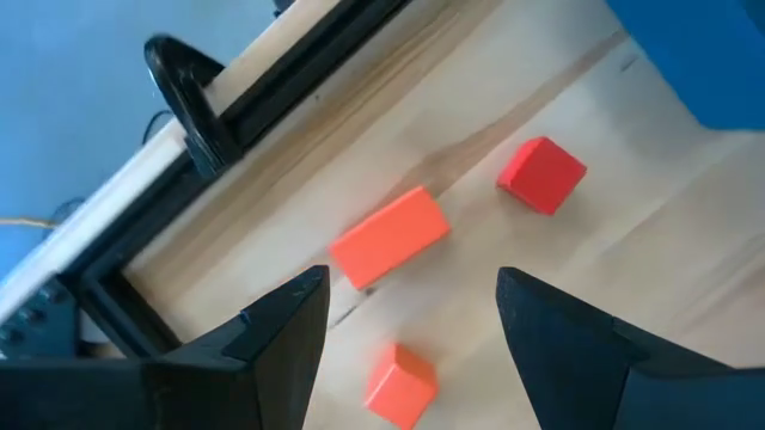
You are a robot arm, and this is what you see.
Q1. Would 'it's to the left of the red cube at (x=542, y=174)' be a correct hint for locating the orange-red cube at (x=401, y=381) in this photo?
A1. Yes.

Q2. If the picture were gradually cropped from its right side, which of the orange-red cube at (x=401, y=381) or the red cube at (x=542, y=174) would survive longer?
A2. The orange-red cube.

